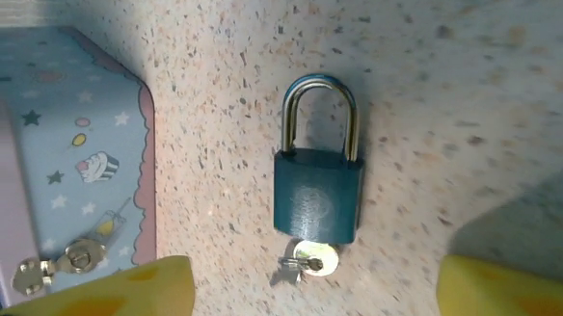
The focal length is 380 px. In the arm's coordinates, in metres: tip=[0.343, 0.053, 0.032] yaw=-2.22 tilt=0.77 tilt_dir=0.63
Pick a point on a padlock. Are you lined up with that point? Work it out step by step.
Padlock: pixel (318, 206)
Where the gripper would land if it went straight down: (371, 237)
Gap right in the image ≈ -0.007 m
Gap up in the image ≈ 0.012 m
Image right, in the arm's axes = (cos(yaw), sin(yaw)) = (cos(-2.22), sin(-2.22)) = (-0.605, -0.797)
Image up, in the arm's axes = (-sin(yaw), cos(yaw)) = (0.797, -0.605)
Move = gap right · image right + gap up · image up = -0.007 · (-0.605, -0.797) + 0.012 · (0.797, -0.605) = (0.014, -0.002) m
New position = tip + move = (0.343, 0.053) + (0.014, -0.002) = (0.357, 0.051) m
Length of the move = √(0.014² + (-0.002)²) = 0.014 m
Lined up (within 0.02 m)? 0.014 < 0.02, so yes
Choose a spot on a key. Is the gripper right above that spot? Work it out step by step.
Key: pixel (315, 261)
Where the gripper would land if it went straight down: (371, 237)
Gap right in the image ≈ -0.019 m
Gap up in the image ≈ -0.015 m
Image right, in the arm's axes = (cos(yaw), sin(yaw)) = (cos(-2.22), sin(-2.22)) = (-0.605, -0.797)
Image up, in the arm's axes = (-sin(yaw), cos(yaw)) = (0.797, -0.605)
Move = gap right · image right + gap up · image up = -0.019 · (-0.605, -0.797) + (-0.015) · (0.797, -0.605) = (0.000, 0.024) m
New position = tip + move = (0.343, 0.053) + (0.000, 0.024) = (0.343, 0.077) m
Length of the move = √(0.000² + 0.024²) = 0.024 m
Lined up (within 0.02 m)? 0.024 ≥ 0.02, so no
